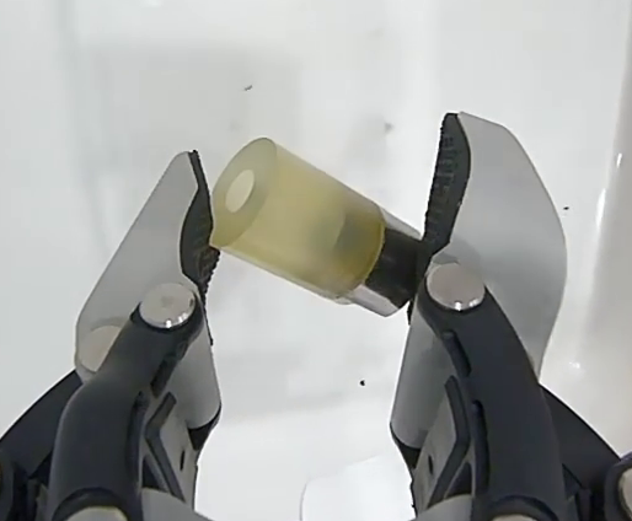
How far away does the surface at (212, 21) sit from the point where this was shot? 0.160m
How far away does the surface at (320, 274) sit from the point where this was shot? 0.118m
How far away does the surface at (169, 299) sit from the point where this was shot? 0.093m
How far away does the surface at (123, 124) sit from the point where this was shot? 0.169m
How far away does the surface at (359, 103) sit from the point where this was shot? 0.177m
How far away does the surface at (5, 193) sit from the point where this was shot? 0.173m
